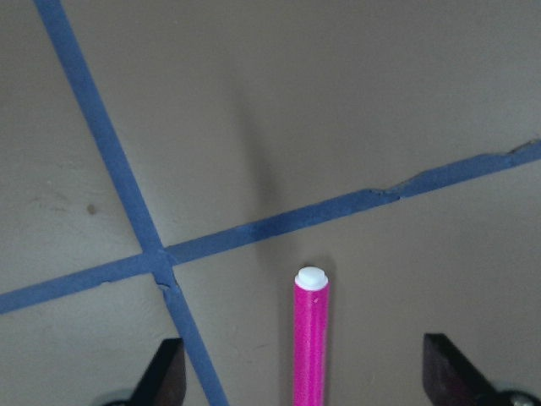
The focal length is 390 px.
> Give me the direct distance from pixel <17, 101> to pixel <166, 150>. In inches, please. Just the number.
2.4
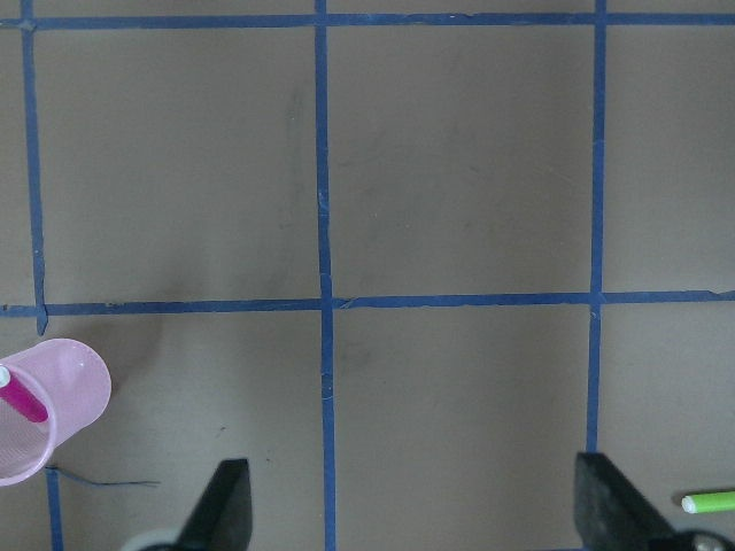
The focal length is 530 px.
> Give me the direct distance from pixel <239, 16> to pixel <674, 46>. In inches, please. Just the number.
14.7
